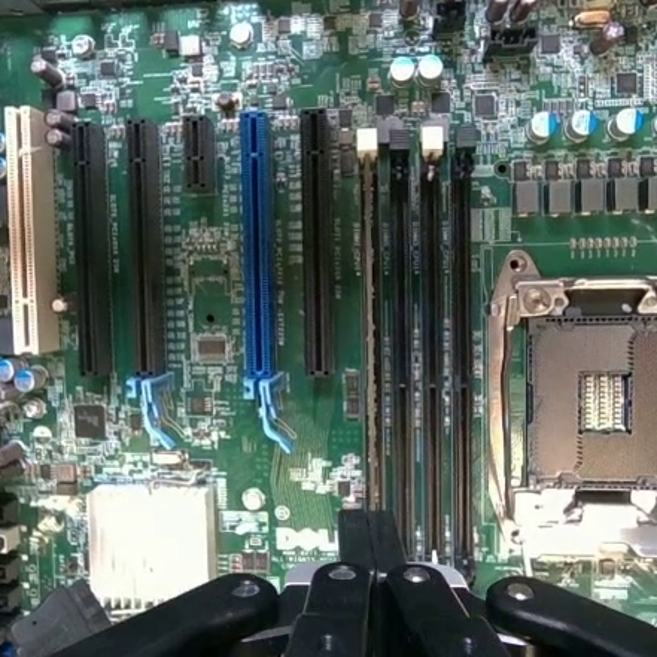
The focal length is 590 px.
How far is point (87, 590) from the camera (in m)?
0.180
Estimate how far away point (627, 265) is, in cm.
19.6
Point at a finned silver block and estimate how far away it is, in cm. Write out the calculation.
Position in the image: (148, 540)
Edges: (89, 548), (217, 544)
Size in pixels = √((217 − 89)² + (548 − 544)²) = 128 px
Actual size ≈ 4.6 cm
Distance from the camera = focal length × actual size / size in pixels = 590 × 4.6 / 128 = 21.2 cm
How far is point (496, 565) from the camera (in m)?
0.205
